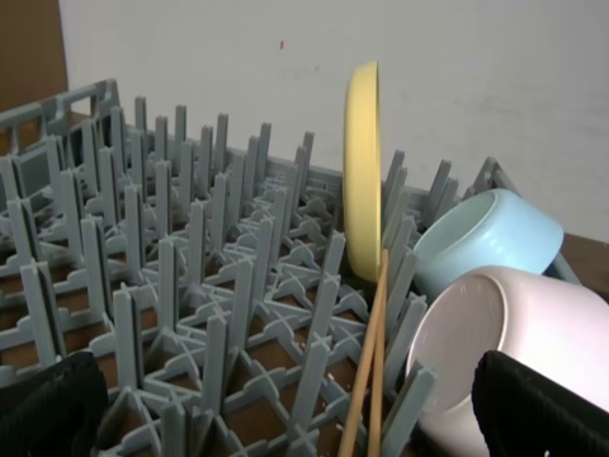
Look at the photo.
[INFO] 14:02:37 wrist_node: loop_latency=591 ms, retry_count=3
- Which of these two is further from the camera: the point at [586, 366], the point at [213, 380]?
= point at [213, 380]
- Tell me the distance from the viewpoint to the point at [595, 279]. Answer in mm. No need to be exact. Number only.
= 491
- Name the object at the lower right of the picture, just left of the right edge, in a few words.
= A pale pink cup
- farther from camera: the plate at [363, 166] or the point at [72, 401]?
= plate at [363, 166]
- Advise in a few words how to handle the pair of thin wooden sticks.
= Grip both gently, lift together
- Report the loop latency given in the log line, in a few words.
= 591 ms
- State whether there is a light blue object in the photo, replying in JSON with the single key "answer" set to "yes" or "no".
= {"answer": "yes"}
